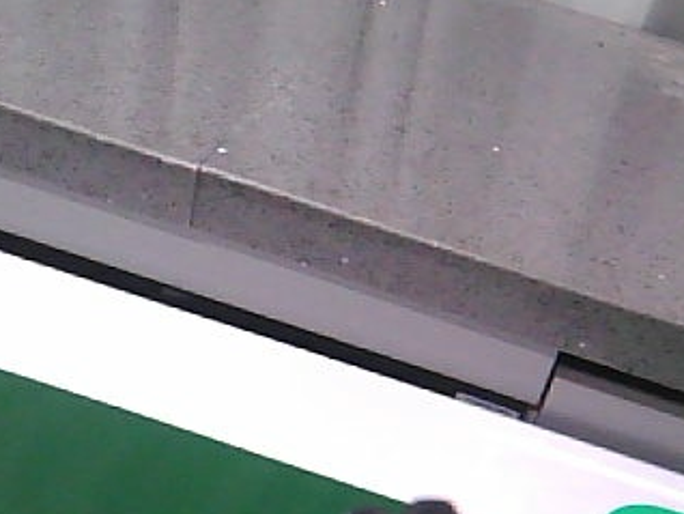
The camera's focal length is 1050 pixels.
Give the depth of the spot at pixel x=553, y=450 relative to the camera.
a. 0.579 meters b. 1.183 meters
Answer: a
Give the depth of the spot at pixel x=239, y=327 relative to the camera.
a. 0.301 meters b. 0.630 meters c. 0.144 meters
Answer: b
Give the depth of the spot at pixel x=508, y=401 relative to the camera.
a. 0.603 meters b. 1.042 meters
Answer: a
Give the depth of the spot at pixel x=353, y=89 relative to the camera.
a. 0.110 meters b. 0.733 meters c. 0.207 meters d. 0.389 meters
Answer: b
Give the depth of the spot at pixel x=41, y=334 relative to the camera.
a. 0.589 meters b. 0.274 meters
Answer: a
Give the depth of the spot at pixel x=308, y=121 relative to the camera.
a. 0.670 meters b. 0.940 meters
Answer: a
